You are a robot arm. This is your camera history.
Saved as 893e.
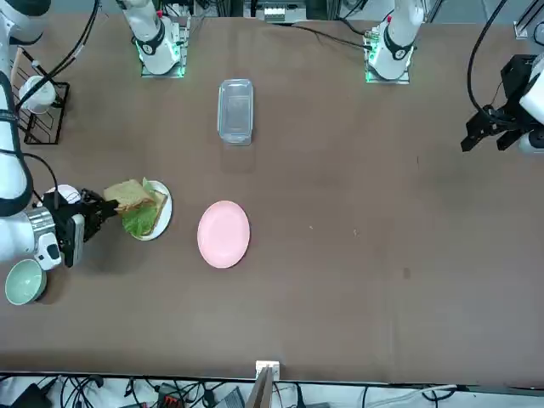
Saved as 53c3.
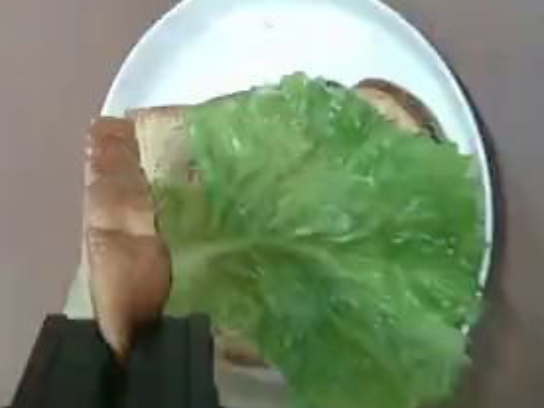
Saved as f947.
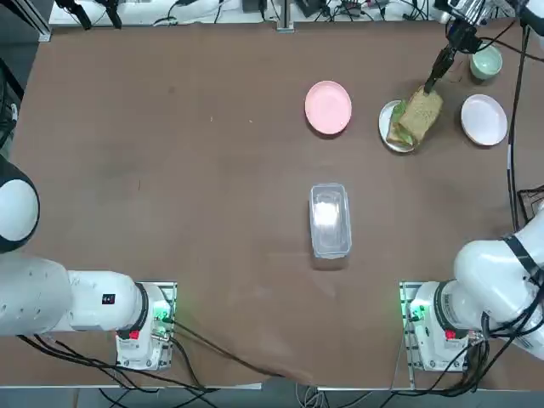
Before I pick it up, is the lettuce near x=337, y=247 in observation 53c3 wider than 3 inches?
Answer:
yes
